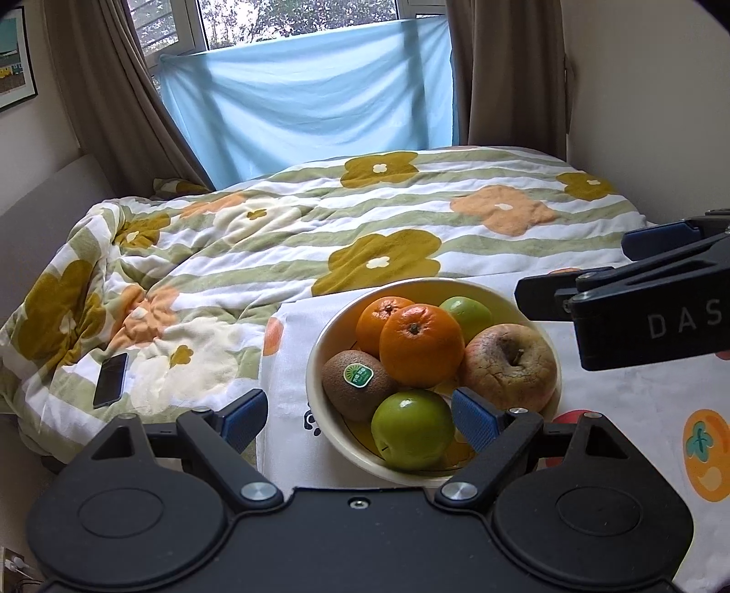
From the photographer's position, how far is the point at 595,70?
2.678 feet

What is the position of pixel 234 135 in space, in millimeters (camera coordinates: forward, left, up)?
(1334, 571, 830)

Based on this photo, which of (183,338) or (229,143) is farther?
(229,143)

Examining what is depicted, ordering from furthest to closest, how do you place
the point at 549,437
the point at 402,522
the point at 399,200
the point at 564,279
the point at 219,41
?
1. the point at 219,41
2. the point at 399,200
3. the point at 564,279
4. the point at 549,437
5. the point at 402,522

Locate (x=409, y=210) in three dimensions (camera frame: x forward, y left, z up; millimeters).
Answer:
(848, -132, 272)

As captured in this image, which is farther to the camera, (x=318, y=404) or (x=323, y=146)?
(x=323, y=146)

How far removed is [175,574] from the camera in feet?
0.11

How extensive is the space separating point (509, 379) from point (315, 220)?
2.720 ft

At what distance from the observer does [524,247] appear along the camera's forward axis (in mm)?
704

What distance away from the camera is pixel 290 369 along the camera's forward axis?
1.008ft

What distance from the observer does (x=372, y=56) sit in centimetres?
116.1

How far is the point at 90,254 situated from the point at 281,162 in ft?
3.34

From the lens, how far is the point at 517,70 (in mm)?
1052

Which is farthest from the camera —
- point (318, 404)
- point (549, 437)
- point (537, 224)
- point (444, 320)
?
point (537, 224)

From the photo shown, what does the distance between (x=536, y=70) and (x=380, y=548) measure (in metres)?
1.67

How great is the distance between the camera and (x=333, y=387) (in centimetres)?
24.7

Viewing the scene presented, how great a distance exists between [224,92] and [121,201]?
65.5 cm

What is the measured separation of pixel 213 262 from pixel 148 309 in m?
0.22

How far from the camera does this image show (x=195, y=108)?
1.21m

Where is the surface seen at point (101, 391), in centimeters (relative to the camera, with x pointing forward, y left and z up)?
(54.6, 53.3, -15.6)

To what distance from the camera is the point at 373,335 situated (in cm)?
26.8

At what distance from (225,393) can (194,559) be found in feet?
1.76
